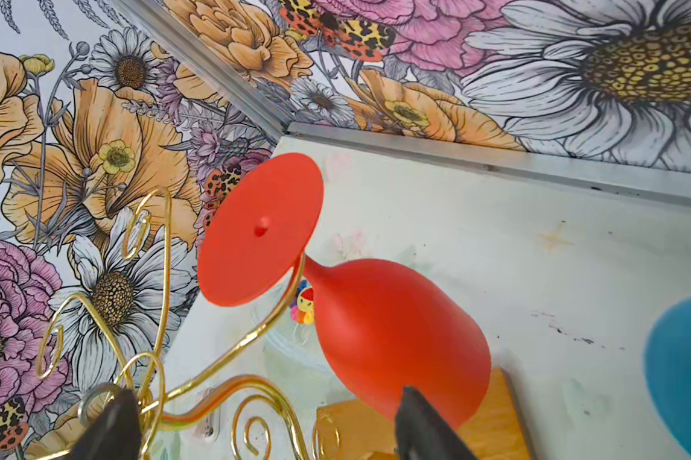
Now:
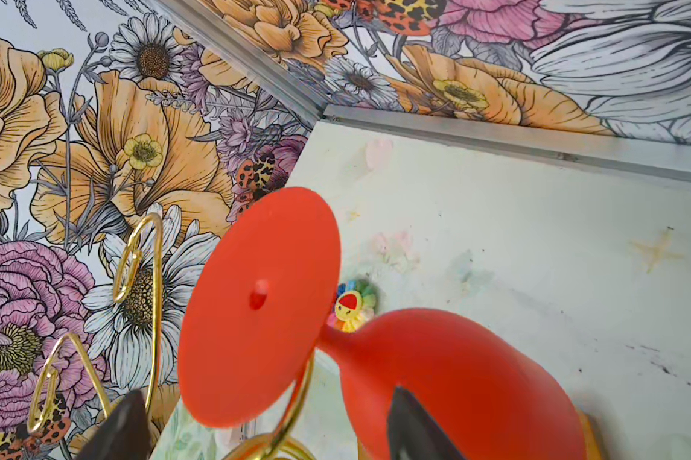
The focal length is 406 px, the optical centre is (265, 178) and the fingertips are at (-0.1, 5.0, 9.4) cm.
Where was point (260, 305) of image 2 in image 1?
[262, 234]
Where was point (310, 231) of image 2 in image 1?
[302, 184]
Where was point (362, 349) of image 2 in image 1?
[335, 279]
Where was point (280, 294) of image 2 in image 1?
[277, 227]
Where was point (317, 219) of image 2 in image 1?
[308, 175]
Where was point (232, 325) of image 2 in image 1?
[247, 244]
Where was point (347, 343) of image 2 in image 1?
[322, 273]
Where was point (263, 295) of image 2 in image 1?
[265, 227]
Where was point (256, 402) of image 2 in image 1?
[260, 285]
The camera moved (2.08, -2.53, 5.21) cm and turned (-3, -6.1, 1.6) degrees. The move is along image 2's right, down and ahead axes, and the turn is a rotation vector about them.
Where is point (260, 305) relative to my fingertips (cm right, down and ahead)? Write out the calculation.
Match in image 1: (262, 234)
Lens distortion: small
Without the rotation = (262, 234) rotated by (3, 6.1, -1.6) degrees = (307, 212)
Parallax in y = 212 - 305 = -93 px
Pixels from centre = 212 - 178 = 34 px
Depth = (focal length · move down - pixels from centre · move ahead) / parallax = (406 · (-2.53) - 34 · 5.21) / (-93) = (-1027.18 - 177.14) / (-93) = -1204.32 / (-93) = 12.9 cm
Right of the camera ≈ -0.2 cm
Down from the camera ≈ 3.8 cm
Offset = (right, down, depth) - fingertips = (-0.2, 3.8, 12.9) - (-0.1, 5.0, 9.4) = (-0.1, -1.2, 3.5) cm
Between the fingers? no
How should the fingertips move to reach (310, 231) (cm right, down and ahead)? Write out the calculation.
Match in image 1: (302, 184)
Lens distortion: small
Without the rotation = (302, 184) rotated by (3, 6.1, -1.6) degrees = (346, 161)
Parallax in y = 161 - 231 = -70 px
Pixels from centre = 161 - 178 = -17 px
Depth = (focal length · move down - pixels from centre · move ahead) / parallax = (406 · (-2.53) - (-17) · 5.21) / (-70) = (-1027.18 - (-88.57)) / (-70) = -938.61 / (-70) = 13.4 cm
Right of the camera = (x - centre x) · depth / focal length = (310 - 265) · 13.4 / 406 = 1.5 cm
Down from the camera = (y - centre y) · depth / focal length = (231 - 178) · 13.4 / 406 = 1.7 cm
Offset = (right, down, depth) - fingertips = (1.5, 1.7, 13.4) - (-0.1, 5.0, 9.4) = (1.6, -3.3, 4.0) cm
Between the fingers? no
